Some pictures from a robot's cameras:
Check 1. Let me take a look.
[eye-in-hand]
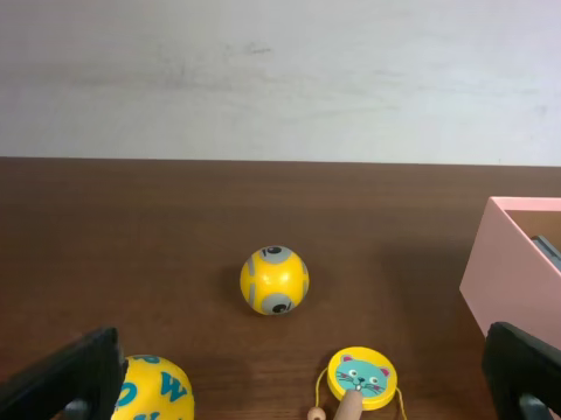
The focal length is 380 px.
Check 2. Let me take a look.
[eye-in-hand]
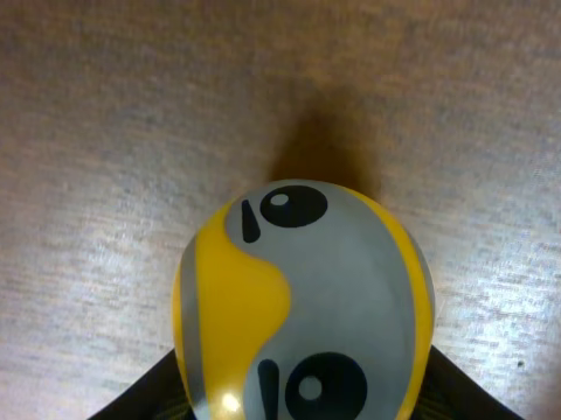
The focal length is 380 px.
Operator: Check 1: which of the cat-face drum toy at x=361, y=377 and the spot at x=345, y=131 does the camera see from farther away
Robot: spot at x=345, y=131
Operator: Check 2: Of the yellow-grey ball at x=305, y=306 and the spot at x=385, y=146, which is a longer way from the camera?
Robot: spot at x=385, y=146
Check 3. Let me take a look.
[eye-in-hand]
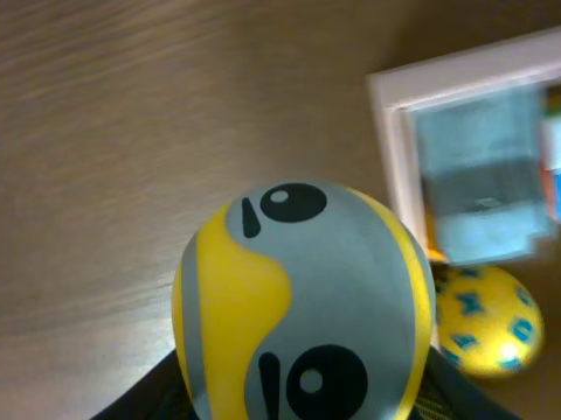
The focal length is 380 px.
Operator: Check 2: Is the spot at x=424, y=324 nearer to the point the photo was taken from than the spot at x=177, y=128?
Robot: Yes
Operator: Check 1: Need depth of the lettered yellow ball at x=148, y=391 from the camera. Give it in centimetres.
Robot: 20.1
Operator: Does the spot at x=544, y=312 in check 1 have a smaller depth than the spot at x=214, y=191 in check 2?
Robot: No
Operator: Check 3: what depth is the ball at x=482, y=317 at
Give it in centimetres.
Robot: 19.9
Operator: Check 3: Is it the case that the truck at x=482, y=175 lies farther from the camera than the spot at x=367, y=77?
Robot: No
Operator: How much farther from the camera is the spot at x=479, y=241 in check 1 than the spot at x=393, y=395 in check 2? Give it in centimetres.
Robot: 25.0
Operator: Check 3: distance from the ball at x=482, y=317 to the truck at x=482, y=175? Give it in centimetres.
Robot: 9.0
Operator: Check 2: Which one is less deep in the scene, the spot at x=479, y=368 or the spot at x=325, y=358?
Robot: spot at x=325, y=358
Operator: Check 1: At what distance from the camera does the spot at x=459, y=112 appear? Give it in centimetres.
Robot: 57.8
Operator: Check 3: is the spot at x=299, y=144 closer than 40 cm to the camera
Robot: Yes
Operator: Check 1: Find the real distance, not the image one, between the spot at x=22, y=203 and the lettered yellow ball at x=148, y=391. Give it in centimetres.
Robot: 40.9
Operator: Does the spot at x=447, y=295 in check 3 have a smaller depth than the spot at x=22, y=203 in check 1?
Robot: Yes
